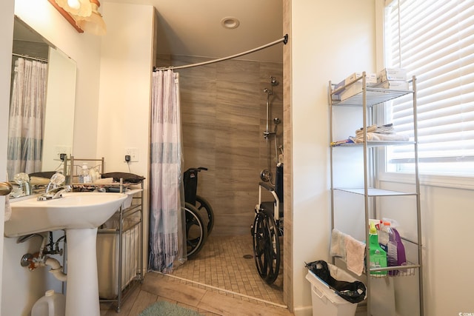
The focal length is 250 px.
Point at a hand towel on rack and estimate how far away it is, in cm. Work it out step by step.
Pixel: (355, 254)
Endpoints: (351, 236), (358, 274)
Apparent size = sqrt((358 - 351)^2 + (274 - 236)^2) = 39 px
Physical size ≈ 19.7 cm
Distance from the camera = focal length * physical size / apparent size = 250 * 19.7 / 39 = 126.3 cm
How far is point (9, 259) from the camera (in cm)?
114.1
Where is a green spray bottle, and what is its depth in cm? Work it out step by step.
Pixel: (376, 252)
Endpoints: (371, 223), (380, 274)
Apparent size = sqrt((380 - 371)^2 + (274 - 223)^2) = 52 px
Physical size ≈ 26.1 cm
Distance from the camera = focal length * physical size / apparent size = 250 * 26.1 / 52 = 125.5 cm
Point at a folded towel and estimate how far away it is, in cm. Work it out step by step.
Pixel: (381, 138)
Endpoints: (354, 138), (408, 138)
Apparent size = 408 - 354 = 54 px
Physical size ≈ 27.5 cm
Distance from the camera = focal length * physical size / apparent size = 250 * 27.5 / 54 = 127.3 cm
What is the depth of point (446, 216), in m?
1.179
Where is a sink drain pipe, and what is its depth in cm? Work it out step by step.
Pixel: (44, 262)
Endpoints: (21, 257), (67, 274)
Apparent size = sqrt((67 - 21)^2 + (274 - 257)^2) = 49 px
Physical size ≈ 24.1 cm
Distance from the camera = focal length * physical size / apparent size = 250 * 24.1 / 49 = 123.0 cm
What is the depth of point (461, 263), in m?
1.119
